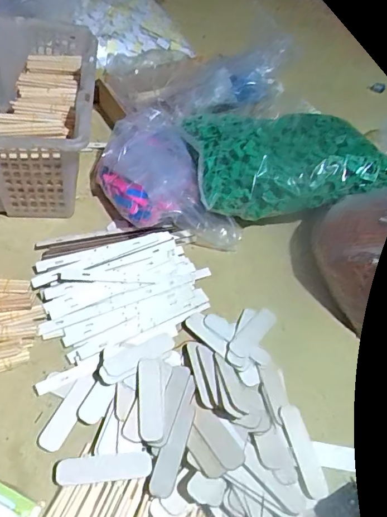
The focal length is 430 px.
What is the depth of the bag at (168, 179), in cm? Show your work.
Edges: (145, 108), (230, 251)
Physical span ≈ 27.1 cm
Span in the image = √((230 - 145)² + (251 - 108)²) = 166 px
Depth = focal length · physical span / span in the image = 430 · 27.1 / 166 = 70.2 cm
